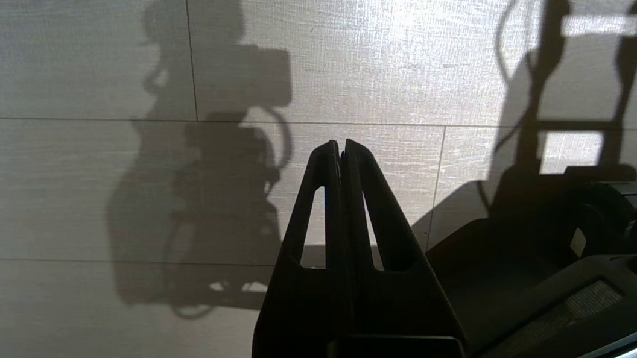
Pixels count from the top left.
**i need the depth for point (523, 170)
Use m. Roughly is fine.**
It's roughly 0.47m from the lens.

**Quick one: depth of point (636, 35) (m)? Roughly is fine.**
Approximately 0.41m.

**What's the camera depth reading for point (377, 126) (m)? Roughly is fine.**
Roughly 0.45m from the viewpoint.

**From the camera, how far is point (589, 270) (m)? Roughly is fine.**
Somewhere near 0.31m.

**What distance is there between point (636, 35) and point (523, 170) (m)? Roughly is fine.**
The distance is about 0.17m.

